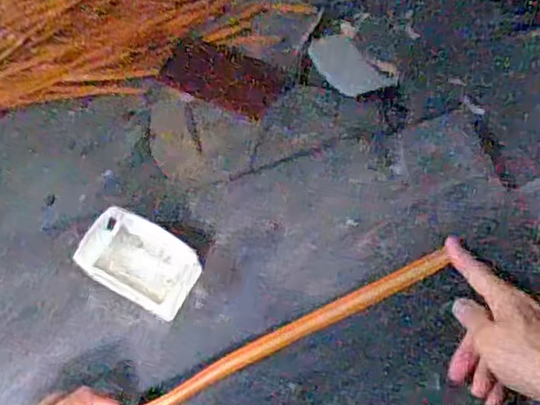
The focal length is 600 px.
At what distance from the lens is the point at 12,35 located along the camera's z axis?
73.0cm

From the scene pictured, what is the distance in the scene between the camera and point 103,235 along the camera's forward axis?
0.554m

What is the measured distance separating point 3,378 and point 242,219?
268 millimetres

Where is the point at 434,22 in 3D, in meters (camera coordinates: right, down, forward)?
(0.191, -0.209, 0.708)

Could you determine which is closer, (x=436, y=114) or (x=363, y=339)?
(x=363, y=339)

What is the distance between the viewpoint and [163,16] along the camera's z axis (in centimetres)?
76.0

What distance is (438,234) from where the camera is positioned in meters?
0.560

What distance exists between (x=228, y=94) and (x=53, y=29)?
0.232 metres

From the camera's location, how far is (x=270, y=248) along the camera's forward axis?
1.902 feet

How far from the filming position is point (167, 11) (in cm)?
76.3

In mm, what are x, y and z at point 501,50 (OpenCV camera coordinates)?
(259, -169, 681)

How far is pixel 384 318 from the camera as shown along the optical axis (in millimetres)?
545

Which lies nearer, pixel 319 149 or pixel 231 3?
pixel 319 149

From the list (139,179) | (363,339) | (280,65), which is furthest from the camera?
(280,65)

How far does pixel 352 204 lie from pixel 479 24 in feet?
0.898

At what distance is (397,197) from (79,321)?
329 mm

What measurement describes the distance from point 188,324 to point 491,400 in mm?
268

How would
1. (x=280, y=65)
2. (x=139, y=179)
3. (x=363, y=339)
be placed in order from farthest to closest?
(x=280, y=65)
(x=139, y=179)
(x=363, y=339)

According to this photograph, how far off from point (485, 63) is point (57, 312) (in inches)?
20.85

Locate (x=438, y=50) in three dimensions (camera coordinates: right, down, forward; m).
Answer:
(0.195, -0.175, 0.701)

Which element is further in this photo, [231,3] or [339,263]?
[231,3]

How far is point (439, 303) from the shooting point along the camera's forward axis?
21.00 inches

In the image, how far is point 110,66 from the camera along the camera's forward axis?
0.729 meters
